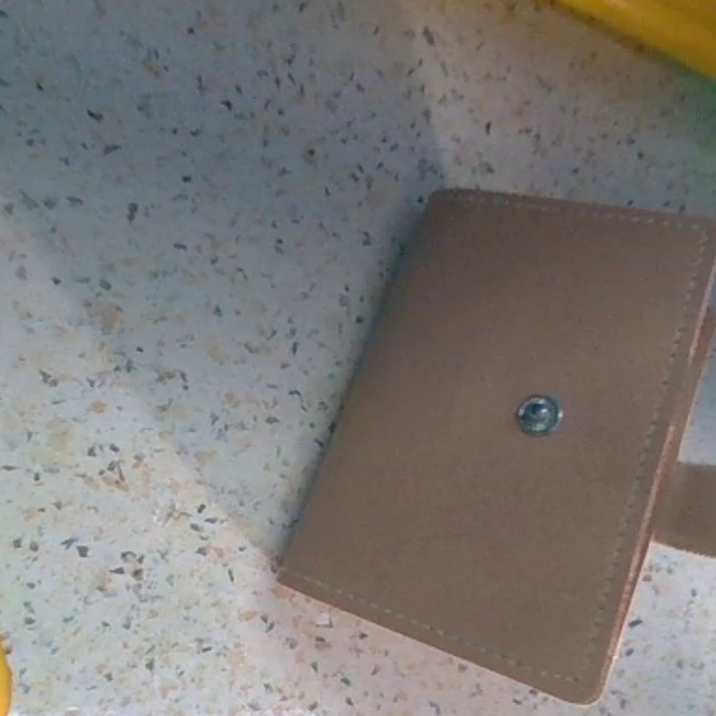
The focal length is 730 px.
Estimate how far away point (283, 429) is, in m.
0.178
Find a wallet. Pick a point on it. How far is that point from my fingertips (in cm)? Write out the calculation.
Where the fingertips would meet: pixel (363, 668), depth ~ 9.3 cm
Wallet: pixel (503, 440), depth ~ 15.9 cm
Ahead = object depth - fingertip depth = 15.9 - 9.3 = 6.6 cm
Right of the fingertips ~ 3.2 cm
Down from the fingertips ~ -2.6 cm
Total distance = sqrt(ahead**2 + right**2 + down**2) = sqrt(6.6**2 + 3.2**2 + (-2.6)**2) = 7.8 cm
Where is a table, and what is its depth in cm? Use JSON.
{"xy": [36, 232], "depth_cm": 15.4}
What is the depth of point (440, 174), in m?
0.199
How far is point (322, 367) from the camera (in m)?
0.183
